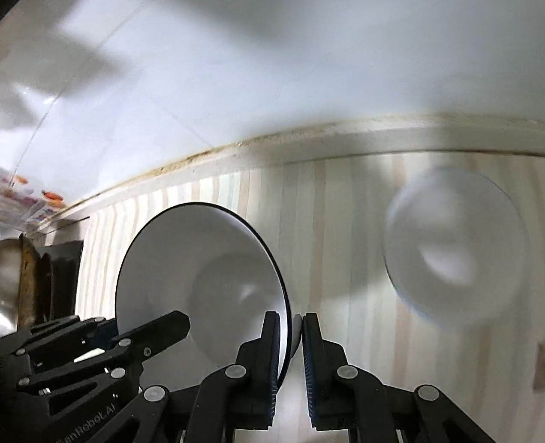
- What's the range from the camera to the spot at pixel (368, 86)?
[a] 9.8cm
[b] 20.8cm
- [b] 20.8cm
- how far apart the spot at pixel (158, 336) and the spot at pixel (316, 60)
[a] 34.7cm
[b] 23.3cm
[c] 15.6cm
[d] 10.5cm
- [b] 23.3cm
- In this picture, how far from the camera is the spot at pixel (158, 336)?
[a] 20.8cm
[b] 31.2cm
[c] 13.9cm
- [c] 13.9cm
